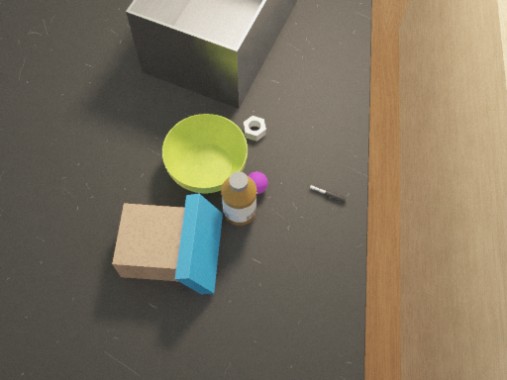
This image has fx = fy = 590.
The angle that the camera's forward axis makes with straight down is 26 degrees.
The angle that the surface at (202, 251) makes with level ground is 65 degrees.
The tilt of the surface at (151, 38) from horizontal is 90 degrees.
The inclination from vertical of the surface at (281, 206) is 90 degrees.
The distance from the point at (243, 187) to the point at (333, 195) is 7.7 in.
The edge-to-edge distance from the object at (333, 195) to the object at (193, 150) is 4.9 in.
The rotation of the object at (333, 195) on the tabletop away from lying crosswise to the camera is 24 degrees.
